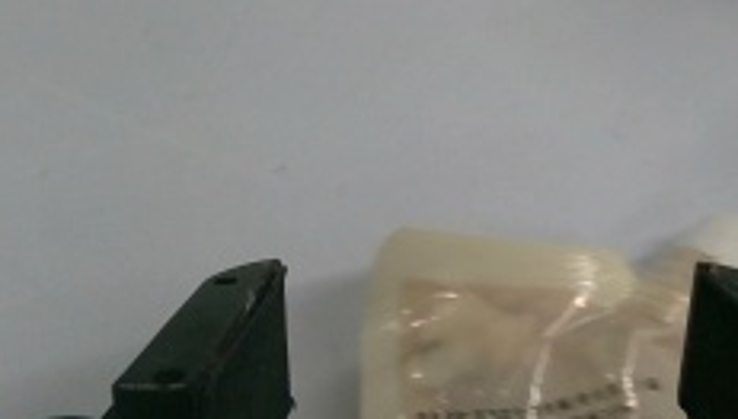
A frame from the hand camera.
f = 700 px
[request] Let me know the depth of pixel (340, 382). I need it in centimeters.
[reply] 13.8 cm from the camera.
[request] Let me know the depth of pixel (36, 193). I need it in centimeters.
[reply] 15.8 cm from the camera.
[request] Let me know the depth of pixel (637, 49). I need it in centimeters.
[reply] 21.5 cm from the camera.
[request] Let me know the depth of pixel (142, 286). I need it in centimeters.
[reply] 14.7 cm from the camera.
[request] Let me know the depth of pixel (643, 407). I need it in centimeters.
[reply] 13.4 cm from the camera.
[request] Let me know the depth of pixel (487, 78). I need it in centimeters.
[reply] 19.8 cm from the camera.
